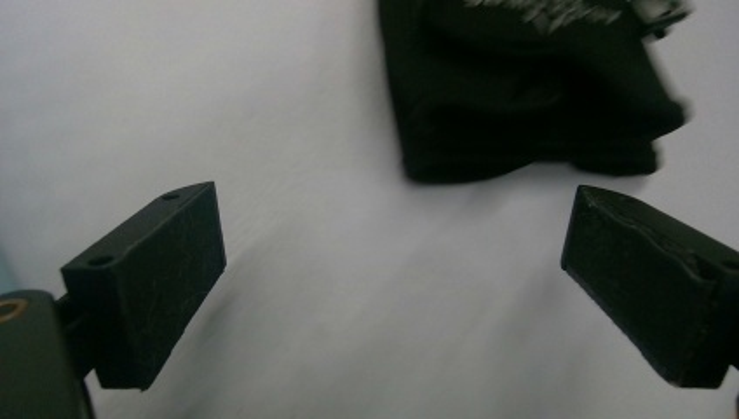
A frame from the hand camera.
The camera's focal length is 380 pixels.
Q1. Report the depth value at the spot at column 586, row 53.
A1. 11.5 cm

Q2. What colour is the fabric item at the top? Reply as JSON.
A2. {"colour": "black"}

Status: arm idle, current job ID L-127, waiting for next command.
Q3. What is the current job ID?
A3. The current job ID is L-127.

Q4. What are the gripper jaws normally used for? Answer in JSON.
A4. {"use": "grasping and holding objects"}

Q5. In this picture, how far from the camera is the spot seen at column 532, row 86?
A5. 11.6 cm

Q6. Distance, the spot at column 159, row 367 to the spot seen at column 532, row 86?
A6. 12.0 cm

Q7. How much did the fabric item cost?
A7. I can't tell the fabric item's price from the photo.

